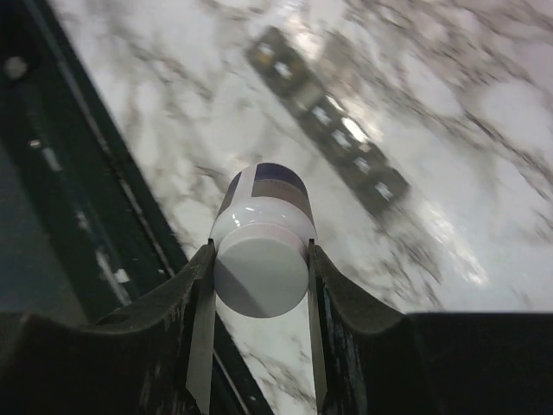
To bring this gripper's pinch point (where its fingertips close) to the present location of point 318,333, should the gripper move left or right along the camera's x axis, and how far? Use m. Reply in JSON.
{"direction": "right", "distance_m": 0.017}

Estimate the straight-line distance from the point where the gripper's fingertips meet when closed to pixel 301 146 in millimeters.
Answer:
201

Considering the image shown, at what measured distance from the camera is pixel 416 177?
301mm

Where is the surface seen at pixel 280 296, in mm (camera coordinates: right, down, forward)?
(1, 35, 138)

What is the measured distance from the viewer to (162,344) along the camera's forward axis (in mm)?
65

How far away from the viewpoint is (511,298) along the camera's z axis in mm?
281

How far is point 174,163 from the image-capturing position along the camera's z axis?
372mm

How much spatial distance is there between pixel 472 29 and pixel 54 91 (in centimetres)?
46.5

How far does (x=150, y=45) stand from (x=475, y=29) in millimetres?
328

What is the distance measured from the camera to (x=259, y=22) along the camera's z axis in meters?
0.34

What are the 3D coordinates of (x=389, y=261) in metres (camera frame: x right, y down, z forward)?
(0.101, 0.048, 0.309)

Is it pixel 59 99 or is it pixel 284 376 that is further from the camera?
pixel 59 99

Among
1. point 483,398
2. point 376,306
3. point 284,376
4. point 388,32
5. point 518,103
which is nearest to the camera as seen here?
point 483,398

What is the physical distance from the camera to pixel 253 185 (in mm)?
161

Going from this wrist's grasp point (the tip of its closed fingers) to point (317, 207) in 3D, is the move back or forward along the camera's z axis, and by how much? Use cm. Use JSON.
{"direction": "forward", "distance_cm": 17.8}

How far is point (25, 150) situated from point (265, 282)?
0.45m

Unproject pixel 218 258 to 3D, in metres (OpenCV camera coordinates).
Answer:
(-0.023, 0.019, 0.130)

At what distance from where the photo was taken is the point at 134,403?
0.06 meters

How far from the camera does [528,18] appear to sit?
0.28 metres

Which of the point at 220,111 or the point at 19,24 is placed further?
the point at 19,24

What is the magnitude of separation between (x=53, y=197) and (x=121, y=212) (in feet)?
0.34

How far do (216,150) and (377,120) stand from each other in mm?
164

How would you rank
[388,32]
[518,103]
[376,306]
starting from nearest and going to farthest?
[376,306], [518,103], [388,32]

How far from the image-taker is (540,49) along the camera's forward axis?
0.27 m

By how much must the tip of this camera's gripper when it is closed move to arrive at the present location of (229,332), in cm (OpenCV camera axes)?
(-4.6, 10.9, 20.6)

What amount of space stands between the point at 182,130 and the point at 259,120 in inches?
3.50
